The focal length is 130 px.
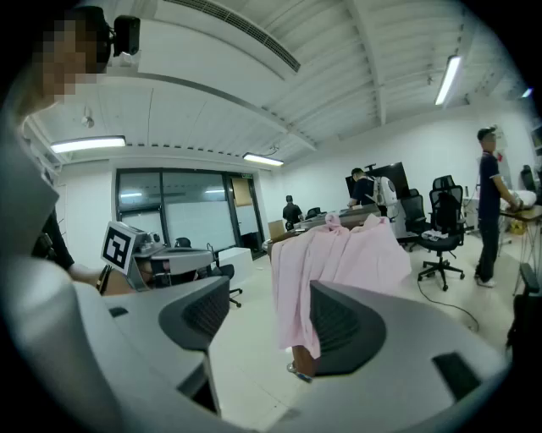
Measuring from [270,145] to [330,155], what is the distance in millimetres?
1630

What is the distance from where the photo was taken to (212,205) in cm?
309.1

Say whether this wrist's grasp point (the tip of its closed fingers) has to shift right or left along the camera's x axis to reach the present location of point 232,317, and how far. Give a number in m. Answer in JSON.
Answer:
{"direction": "left", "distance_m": 0.516}

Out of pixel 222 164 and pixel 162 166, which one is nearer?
pixel 162 166

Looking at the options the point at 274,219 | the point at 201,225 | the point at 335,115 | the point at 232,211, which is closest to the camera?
the point at 335,115

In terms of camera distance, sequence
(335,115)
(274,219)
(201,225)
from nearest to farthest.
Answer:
1. (335,115)
2. (201,225)
3. (274,219)

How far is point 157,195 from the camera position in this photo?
2.194 m

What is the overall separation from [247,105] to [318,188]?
2694mm

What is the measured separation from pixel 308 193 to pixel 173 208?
3.532m

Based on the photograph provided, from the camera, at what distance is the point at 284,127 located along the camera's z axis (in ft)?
7.139

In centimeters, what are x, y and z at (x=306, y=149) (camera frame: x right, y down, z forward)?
(108.7, -191.7, 338.5)

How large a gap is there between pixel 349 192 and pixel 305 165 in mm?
1622

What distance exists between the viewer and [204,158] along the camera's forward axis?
2.633m

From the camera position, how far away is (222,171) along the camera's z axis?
132.08 inches

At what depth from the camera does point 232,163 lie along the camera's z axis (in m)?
3.152

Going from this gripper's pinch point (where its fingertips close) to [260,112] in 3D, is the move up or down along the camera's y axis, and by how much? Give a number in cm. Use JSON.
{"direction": "up", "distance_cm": 170.2}

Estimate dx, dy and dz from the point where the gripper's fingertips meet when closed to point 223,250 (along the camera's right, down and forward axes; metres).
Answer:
(-1.175, 0.859, 2.969)

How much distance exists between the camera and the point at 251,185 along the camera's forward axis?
3935mm

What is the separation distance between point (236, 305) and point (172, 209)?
92.44 inches

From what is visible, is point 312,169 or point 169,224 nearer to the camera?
point 169,224

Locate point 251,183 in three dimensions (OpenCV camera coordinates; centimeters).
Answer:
(-58.6, -98.8, 394.4)

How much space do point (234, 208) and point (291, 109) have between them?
2.706 m

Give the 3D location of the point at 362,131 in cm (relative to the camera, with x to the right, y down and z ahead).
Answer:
(230.8, -207.3, 239.8)

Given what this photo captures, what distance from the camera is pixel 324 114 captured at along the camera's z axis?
81.30 inches

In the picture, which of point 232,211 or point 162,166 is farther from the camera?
point 232,211

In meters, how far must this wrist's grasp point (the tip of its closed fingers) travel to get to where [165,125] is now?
2.695

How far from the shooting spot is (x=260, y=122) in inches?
82.55
